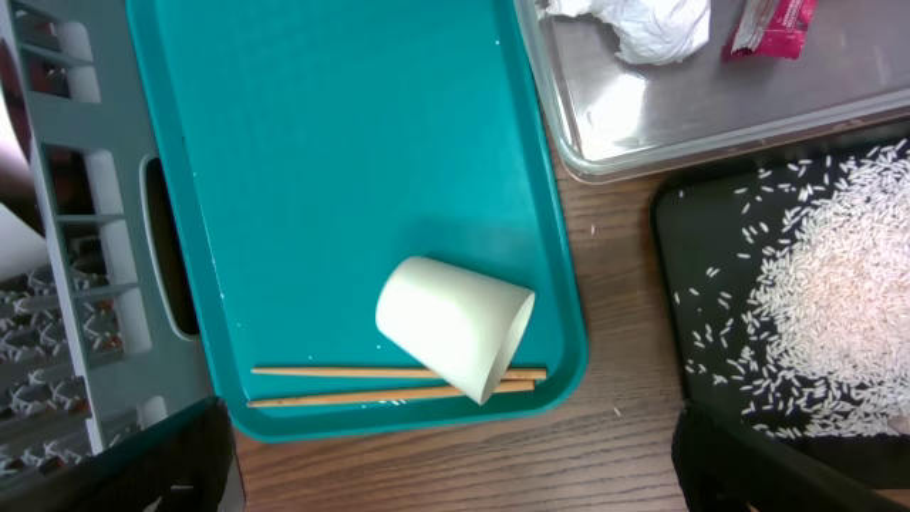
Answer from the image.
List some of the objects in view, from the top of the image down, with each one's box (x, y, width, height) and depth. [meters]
teal tray: [128, 0, 459, 442]; 0.357 m
clear plastic container: [515, 0, 395, 183]; 0.294 m
pink wrapper: [725, 0, 93, 60]; 0.230 m
gray plastic basket: [0, 0, 212, 458]; 0.353 m
black tray: [650, 121, 260, 368]; 0.284 m
white cup: [375, 257, 160, 147]; 0.264 m
wooden chopstick: [252, 367, 295, 14]; 0.321 m
wooden chopstick: [247, 380, 288, 28]; 0.339 m

